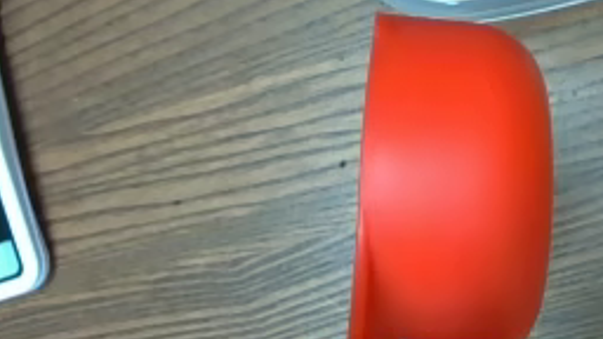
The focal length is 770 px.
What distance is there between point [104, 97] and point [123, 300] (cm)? about 9 cm
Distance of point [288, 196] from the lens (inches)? about 13 in
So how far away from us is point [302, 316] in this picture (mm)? about 323 mm
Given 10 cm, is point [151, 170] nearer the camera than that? no
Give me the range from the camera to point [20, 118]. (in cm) about 37 cm
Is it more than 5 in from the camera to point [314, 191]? yes
